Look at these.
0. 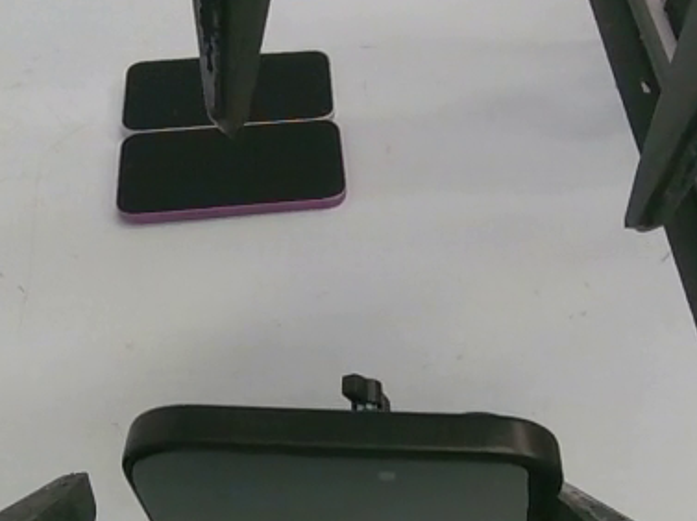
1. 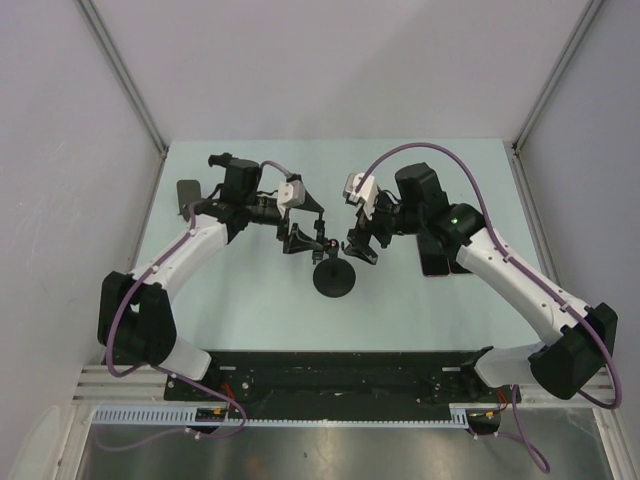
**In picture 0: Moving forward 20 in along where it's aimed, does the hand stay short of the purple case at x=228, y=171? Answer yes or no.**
No.

